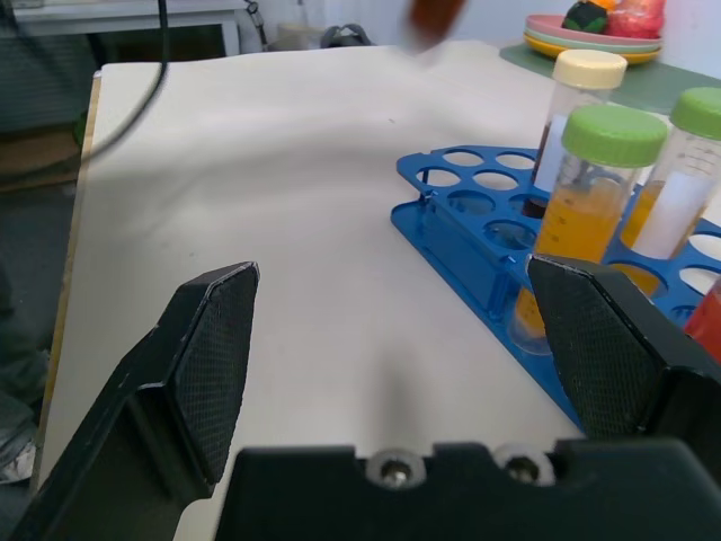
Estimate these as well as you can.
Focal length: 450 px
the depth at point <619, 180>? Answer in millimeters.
Roughly 160 millimeters.
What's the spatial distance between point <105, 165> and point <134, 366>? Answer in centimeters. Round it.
They're about 36 centimeters apart.
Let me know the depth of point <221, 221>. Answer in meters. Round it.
Approximately 0.30 meters.
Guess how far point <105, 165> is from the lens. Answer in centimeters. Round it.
Close to 36 centimeters.
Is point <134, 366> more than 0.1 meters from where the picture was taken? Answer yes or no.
No
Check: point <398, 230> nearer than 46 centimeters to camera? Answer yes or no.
Yes
